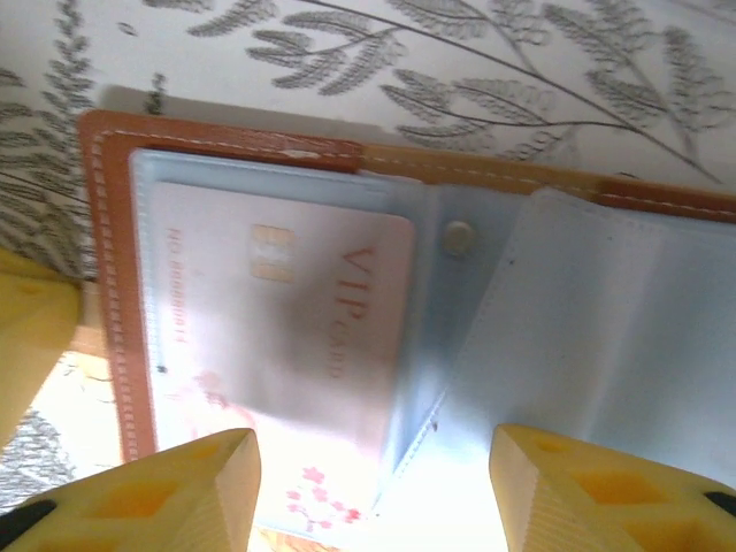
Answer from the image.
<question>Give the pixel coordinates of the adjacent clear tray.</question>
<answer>can't see any adjacent clear tray</answer>
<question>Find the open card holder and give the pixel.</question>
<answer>(113, 289)</answer>
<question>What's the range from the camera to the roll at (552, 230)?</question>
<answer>roll not visible</answer>
